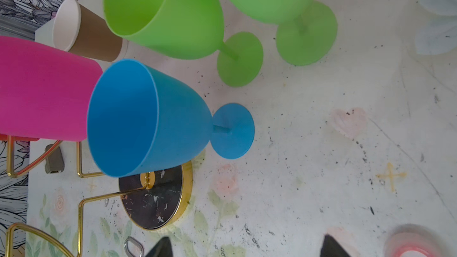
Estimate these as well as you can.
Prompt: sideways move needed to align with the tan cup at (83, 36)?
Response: 267 mm to the left

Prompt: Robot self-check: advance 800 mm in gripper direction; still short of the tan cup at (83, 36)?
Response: no

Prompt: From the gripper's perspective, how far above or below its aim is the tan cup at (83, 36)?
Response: 53 mm up

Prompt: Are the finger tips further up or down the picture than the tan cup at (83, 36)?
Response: down

